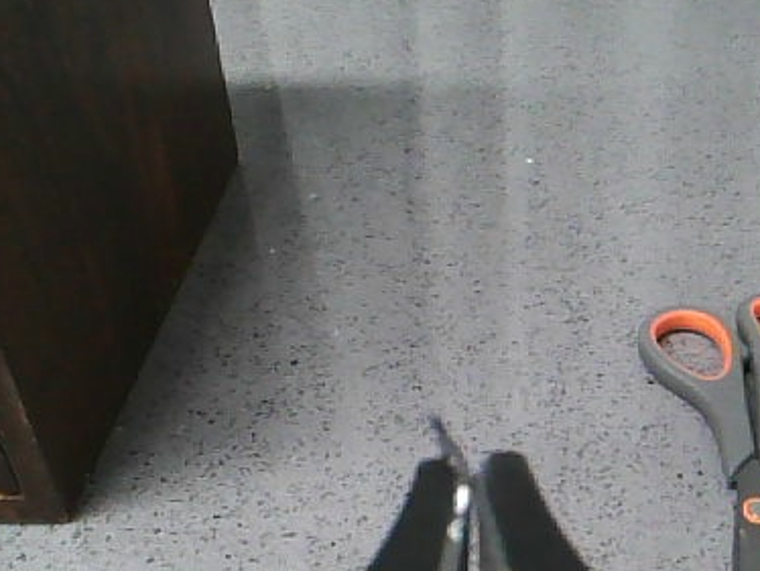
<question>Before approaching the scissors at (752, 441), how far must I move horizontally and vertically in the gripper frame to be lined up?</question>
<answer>The gripper should go 10.3cm to the right and 11.7cm down.</answer>
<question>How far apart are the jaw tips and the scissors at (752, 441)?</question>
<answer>26.3cm in a straight line.</answer>
